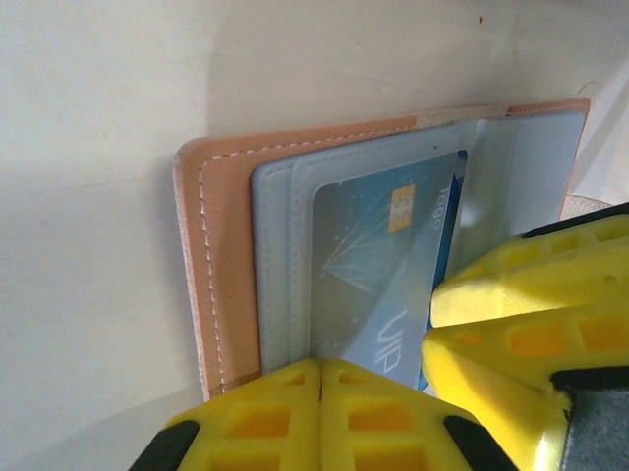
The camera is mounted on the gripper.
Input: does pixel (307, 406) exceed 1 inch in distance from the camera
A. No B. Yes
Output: B
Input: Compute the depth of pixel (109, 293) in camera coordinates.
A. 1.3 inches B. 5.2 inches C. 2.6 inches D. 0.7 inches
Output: C
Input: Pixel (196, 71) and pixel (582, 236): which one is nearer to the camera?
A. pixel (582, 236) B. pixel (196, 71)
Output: B
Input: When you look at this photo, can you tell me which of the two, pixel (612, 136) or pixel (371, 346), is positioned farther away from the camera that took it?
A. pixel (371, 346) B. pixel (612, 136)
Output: B
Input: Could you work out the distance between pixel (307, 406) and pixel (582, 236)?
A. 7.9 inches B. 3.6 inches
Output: B
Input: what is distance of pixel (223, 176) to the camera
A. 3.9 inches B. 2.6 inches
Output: B
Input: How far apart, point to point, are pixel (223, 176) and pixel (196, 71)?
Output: 0.7 inches
